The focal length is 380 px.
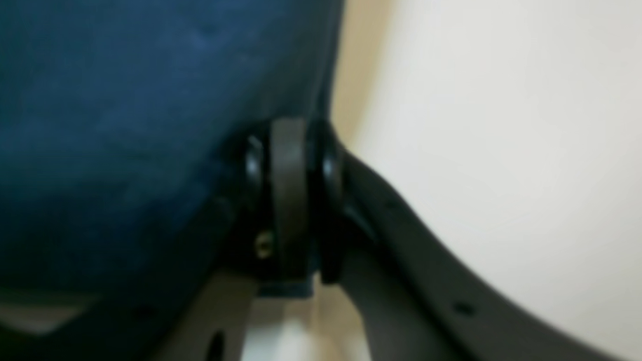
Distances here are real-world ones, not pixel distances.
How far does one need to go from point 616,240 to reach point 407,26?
0.117m

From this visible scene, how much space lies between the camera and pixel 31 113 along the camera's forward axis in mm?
121

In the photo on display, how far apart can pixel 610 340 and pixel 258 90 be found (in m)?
0.167

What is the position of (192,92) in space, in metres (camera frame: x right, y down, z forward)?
(-0.042, -0.029, 0.123)

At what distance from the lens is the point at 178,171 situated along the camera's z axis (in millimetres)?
124

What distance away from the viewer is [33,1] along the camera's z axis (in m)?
0.121

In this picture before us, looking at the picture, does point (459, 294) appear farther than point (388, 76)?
No

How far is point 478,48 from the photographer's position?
146 millimetres

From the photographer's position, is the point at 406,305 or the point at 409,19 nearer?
the point at 406,305

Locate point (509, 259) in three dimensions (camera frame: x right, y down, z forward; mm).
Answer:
(73, 31, 152)

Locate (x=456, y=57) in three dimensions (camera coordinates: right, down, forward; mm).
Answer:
(51, -46, 146)

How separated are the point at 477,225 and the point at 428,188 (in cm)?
2.4

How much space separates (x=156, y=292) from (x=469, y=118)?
126 mm

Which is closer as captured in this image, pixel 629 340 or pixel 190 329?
pixel 190 329

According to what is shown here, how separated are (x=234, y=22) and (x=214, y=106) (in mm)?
28

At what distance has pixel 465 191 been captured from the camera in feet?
0.487

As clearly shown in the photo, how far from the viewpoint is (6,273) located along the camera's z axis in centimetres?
12.3

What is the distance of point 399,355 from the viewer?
7.4cm

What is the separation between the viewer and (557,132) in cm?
15.0

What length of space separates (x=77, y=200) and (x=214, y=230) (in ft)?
0.234

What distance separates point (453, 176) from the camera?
148 mm
